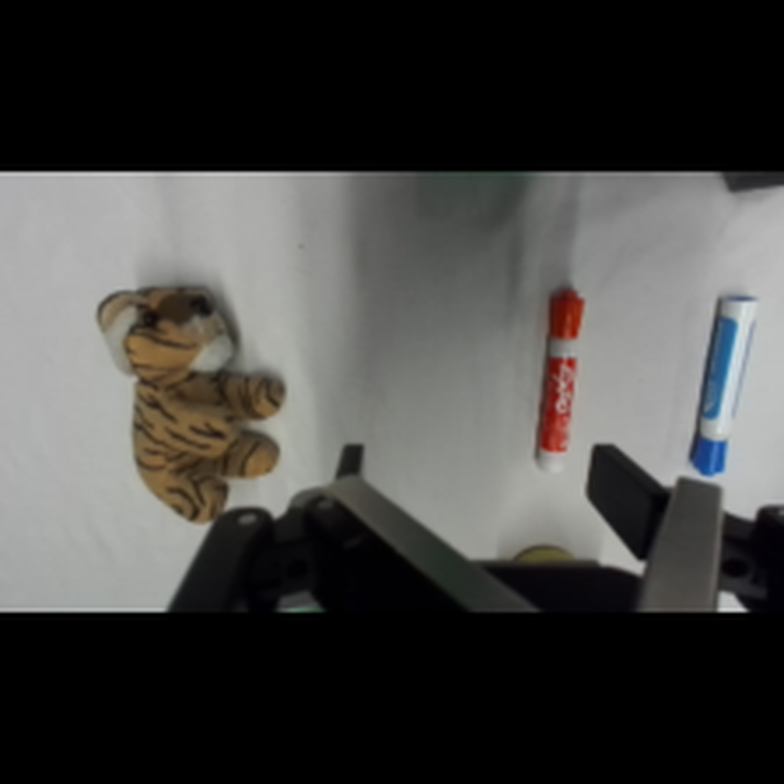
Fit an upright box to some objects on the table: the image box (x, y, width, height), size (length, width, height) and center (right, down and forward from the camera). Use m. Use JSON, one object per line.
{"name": "tiger plush toy", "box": [98, 287, 186, 235], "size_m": [0.131, 0.080, 0.073], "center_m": [-0.115, 0.003, 0.261]}

